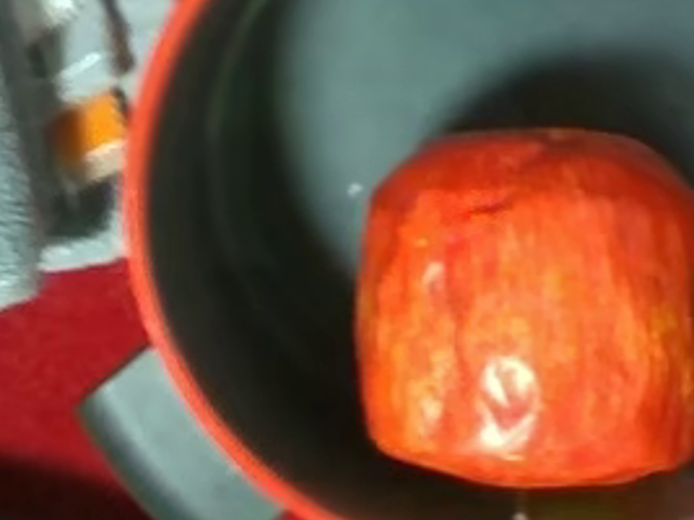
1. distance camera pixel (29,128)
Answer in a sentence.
The estimated depth of pixel (29,128) from the camera is 33.1 centimeters.
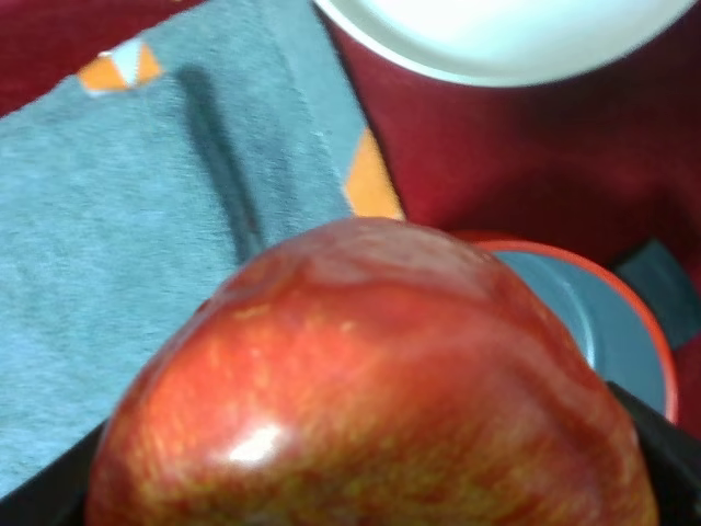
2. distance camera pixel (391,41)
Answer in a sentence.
The estimated depth of pixel (391,41) from the camera is 28.4 centimeters.
